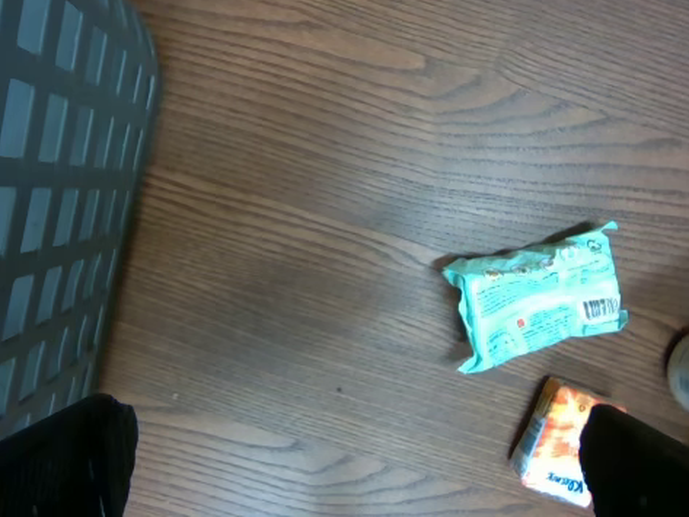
I need the dark grid basket near x=26, y=82 at the barcode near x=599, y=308. Do I move it left or right in the picture? Right
Suppose the teal packet doesn't move. Would the dark grid basket near x=26, y=82 have to travel farther from the camera or closer to the camera to reach it? Farther
Would moving right or moving left take the gripper toward the teal packet? Right
The dark grid basket near x=26, y=82 stays put while the barcode is moved to it. Is that move closer to the camera or farther from the camera? Closer
To bring the teal packet over to the dark grid basket near x=26, y=82, does the robot need to move it down or up in the image? Up
In the image, is the barcode down or up with respect to the dark grid basket near x=26, y=82? Down
